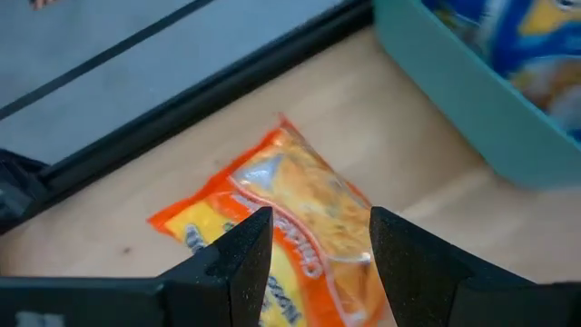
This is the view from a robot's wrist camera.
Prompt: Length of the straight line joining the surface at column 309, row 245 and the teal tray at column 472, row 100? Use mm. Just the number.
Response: 134

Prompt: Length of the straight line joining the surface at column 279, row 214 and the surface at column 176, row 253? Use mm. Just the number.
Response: 90

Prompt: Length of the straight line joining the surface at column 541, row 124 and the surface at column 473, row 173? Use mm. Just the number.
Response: 67

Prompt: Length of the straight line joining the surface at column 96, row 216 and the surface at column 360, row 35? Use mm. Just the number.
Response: 267

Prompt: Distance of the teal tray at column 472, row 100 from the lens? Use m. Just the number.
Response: 0.18

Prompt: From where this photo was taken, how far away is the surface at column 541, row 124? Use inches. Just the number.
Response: 6

